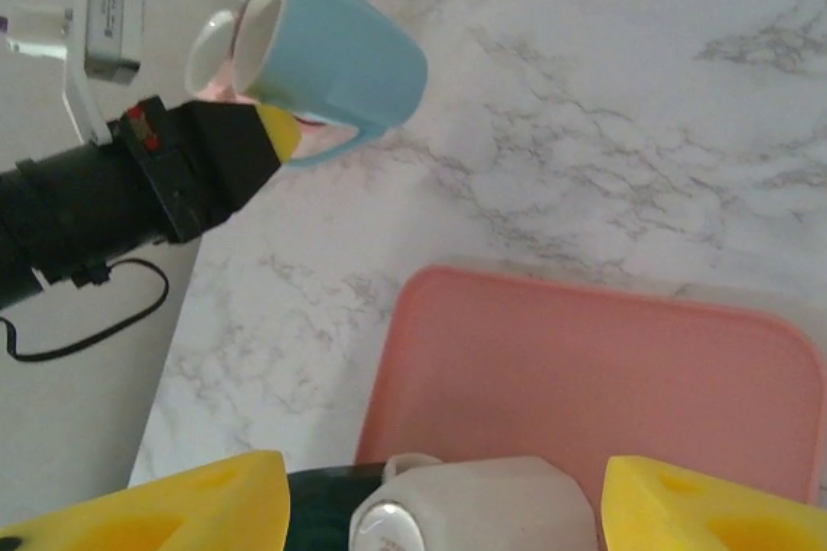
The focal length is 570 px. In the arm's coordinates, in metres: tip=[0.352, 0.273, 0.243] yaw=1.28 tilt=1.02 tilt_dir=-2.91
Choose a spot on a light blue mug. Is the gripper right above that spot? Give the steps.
Light blue mug: pixel (318, 54)
Where the gripper would land: (767, 495)
Offset right in the image: about -0.146 m
Offset up in the image: about 0.223 m
Image right, in the arm's axes = (cos(yaw), sin(yaw)) = (cos(1.28), sin(1.28)) = (0.287, 0.958)
Image up, in the arm's axes = (-sin(yaw), cos(yaw)) = (-0.958, 0.287)
Move = offset right * image right + offset up * image up = -0.146 * (0.287, 0.958) + 0.223 * (-0.958, 0.287) = (-0.256, -0.076) m
Goal = tip + move = (0.352, 0.273) + (-0.256, -0.076) = (0.096, 0.197) m
Distance to move = sqrt((-0.256)^2 + (-0.076)^2) = 0.267 m
Lined up (within 0.02 m)? 0.267 >= 0.02, so no
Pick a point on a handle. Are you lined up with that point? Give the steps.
Handle: pixel (366, 134)
Where the gripper would land: (767, 495)
Offset right in the image: about -0.176 m
Offset up in the image: about 0.220 m
Image right, in the arm's axes = (cos(yaw), sin(yaw)) = (cos(1.28), sin(1.28)) = (0.287, 0.958)
Image up, in the arm's axes = (-sin(yaw), cos(yaw)) = (-0.958, 0.287)
Move = offset right * image right + offset up * image up = -0.176 * (0.287, 0.958) + 0.220 * (-0.958, 0.287) = (-0.261, -0.105) m
Goal = tip + move = (0.352, 0.273) + (-0.261, -0.105) = (0.091, 0.168) m
Distance to move = sqrt((-0.261)^2 + (-0.105)^2) = 0.281 m
Lined up (within 0.02 m)? 0.281 >= 0.02, so no
